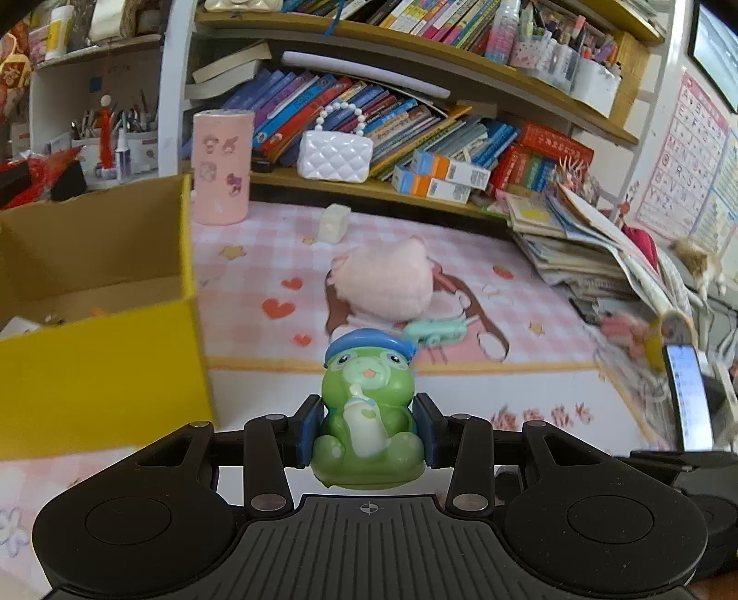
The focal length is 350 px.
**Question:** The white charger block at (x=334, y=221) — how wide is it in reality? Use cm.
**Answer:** 4 cm

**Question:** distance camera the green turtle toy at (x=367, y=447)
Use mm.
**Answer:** 113 mm

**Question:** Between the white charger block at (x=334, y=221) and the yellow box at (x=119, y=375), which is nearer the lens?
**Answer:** the yellow box

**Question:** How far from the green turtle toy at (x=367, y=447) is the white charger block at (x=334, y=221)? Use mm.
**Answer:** 378 mm

